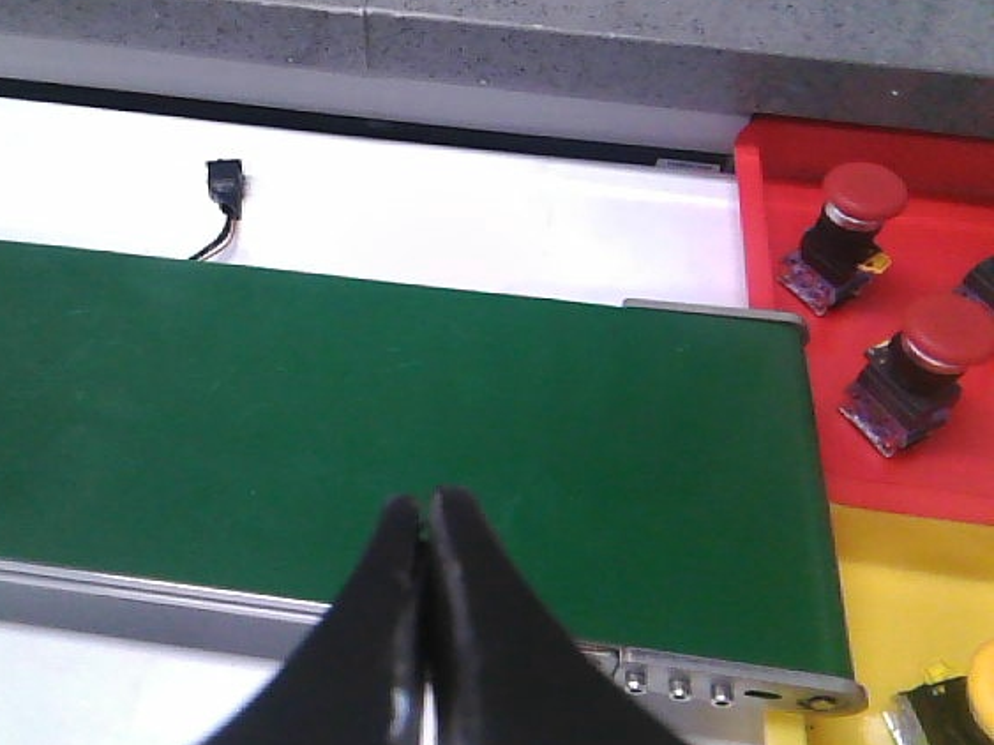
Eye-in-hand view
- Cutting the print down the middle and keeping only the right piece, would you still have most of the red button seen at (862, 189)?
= yes
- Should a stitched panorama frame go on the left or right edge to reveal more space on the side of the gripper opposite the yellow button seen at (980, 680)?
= left
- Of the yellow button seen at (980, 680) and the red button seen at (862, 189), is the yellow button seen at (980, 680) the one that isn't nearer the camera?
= no
